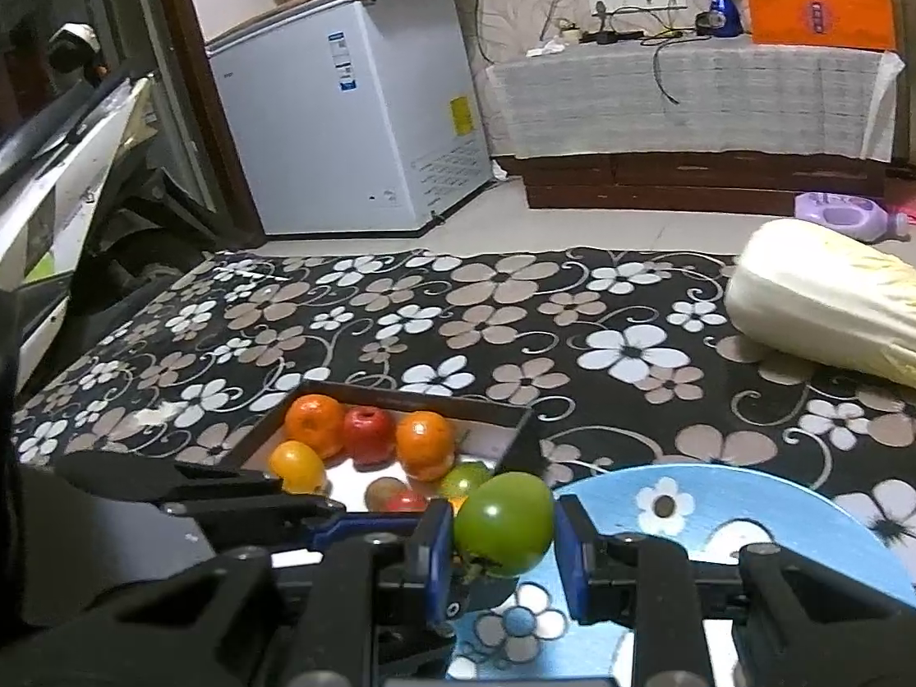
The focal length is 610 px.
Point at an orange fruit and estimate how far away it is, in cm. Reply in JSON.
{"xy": [314, 419], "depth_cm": 37.2}
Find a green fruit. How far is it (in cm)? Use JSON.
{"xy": [505, 519], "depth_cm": 13.9}
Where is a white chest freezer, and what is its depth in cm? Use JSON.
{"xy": [350, 104], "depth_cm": 181.9}
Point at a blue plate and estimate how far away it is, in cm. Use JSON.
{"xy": [724, 509], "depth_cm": 26.7}
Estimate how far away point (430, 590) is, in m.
0.09
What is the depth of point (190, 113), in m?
2.12
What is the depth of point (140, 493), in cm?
16.2
